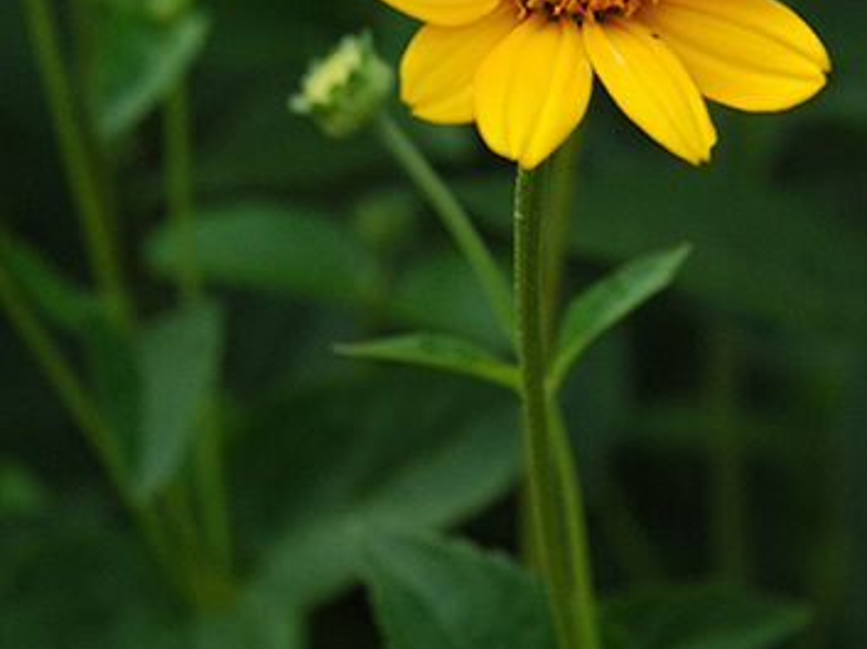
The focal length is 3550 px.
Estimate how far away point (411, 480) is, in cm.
52.3
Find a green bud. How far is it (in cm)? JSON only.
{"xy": [345, 87], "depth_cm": 41.6}
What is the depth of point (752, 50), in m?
0.36
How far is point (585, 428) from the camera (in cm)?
55.7
